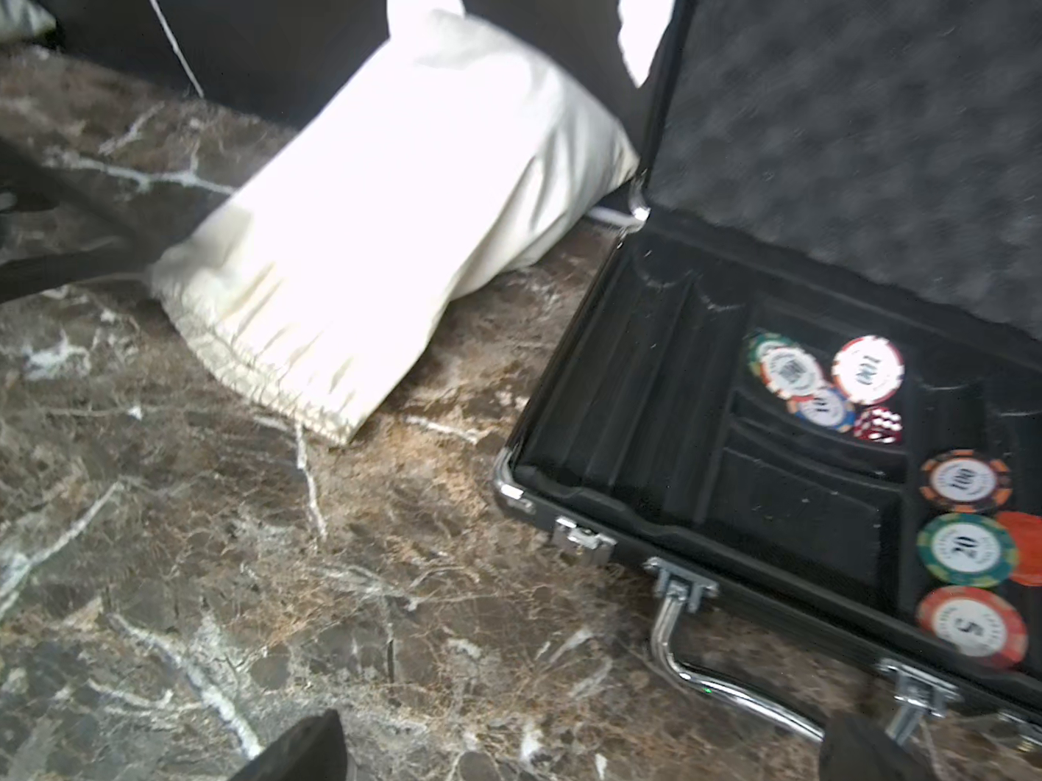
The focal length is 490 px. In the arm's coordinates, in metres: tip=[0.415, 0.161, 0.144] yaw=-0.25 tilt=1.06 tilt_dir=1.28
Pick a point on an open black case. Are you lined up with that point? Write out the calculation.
Open black case: at (947, 154)
Where the gripper would land, going straight down: (553, 775)
Gap right in the picture ≈ 0.196 m
Gap up in the picture ≈ 0.263 m
Picture right, in the arm's axes = (cos(yaw), sin(yaw)) = (cos(-0.25), sin(-0.25)) = (0.969, -0.247)
Picture up, in the arm's axes = (-sin(yaw), cos(yaw)) = (0.247, 0.969)
Move = gap right · picture right + gap up · picture up = 0.196 · (0.969, -0.247) + 0.263 · (0.247, 0.969) = (0.255, 0.206) m
New position = tip + move = (0.415, 0.161) + (0.255, 0.206) = (0.670, 0.367) m
Distance to move = √(0.255² + 0.206²) = 0.328 m
Lined up (within 0.02 m)? 0.328 ≥ 0.02, so no
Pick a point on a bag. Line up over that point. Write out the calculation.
Bag: at (397, 228)
Where the gripper would land, going straight down: (553, 775)
Gap right in the picture ≈ -0.099 m
Gap up in the picture ≈ 0.239 m
Picture right, in the arm's axes = (cos(yaw), sin(yaw)) = (cos(-0.25), sin(-0.25)) = (0.969, -0.247)
Picture up, in the arm's axes = (-sin(yaw), cos(yaw)) = (0.247, 0.969)
Move = gap right · picture right + gap up · picture up = -0.099 · (0.969, -0.247) + 0.239 · (0.247, 0.969) = (-0.037, 0.256) m
New position = tip + move = (0.415, 0.161) + (-0.037, 0.256) = (0.378, 0.417) m
Distance to move = √((-0.037)² + 0.256²) = 0.259 m
Lined up before moving (within 0.02 m)? 0.259 ≥ 0.02, so no
